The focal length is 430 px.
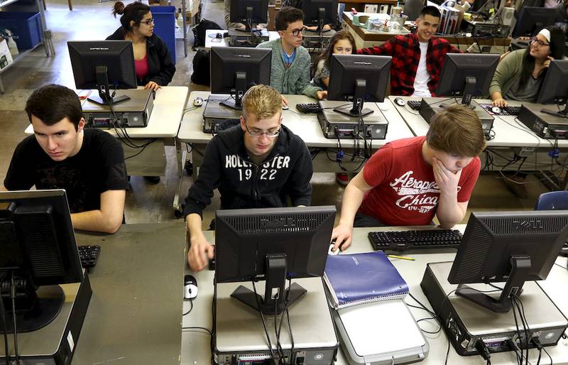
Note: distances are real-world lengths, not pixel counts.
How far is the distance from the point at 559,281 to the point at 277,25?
7.97 ft

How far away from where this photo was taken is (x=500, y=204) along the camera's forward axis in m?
3.25

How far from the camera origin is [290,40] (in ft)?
10.1

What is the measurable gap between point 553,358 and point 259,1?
388cm

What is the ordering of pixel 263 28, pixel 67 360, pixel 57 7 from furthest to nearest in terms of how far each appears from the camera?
pixel 57 7 > pixel 263 28 > pixel 67 360

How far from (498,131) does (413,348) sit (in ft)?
6.49

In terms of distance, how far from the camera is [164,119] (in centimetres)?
259

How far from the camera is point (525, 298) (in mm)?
1414

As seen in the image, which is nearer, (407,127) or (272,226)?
(272,226)

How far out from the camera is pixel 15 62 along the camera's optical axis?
5.24 m

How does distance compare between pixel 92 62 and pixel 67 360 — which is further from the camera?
pixel 92 62

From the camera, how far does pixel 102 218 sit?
1546mm

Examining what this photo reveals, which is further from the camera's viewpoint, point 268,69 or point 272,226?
point 268,69

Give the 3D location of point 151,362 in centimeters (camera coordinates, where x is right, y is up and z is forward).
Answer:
(-35, -47, 113)

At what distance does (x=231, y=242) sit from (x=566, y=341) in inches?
44.1

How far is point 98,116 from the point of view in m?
2.40

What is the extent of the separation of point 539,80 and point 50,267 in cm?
341

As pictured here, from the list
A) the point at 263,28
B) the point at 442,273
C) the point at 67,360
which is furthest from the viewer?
the point at 263,28

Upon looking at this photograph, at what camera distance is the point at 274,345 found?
3.86 ft

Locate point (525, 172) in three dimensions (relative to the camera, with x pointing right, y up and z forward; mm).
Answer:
(1888, 80, 3375)

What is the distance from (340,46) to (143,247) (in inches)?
81.9

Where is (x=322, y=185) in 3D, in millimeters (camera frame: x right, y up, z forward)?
(299, -25, 3336)

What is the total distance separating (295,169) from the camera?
183 centimetres
